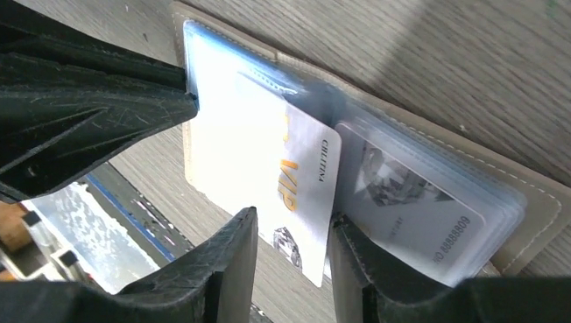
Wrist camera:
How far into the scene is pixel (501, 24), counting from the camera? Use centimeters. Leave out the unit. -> 8.8
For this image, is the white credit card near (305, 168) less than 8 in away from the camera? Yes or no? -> Yes.
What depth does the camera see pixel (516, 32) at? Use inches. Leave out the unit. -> 3.4
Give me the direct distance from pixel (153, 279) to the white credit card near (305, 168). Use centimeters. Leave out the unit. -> 7.3
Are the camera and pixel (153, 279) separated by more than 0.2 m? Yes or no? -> No.
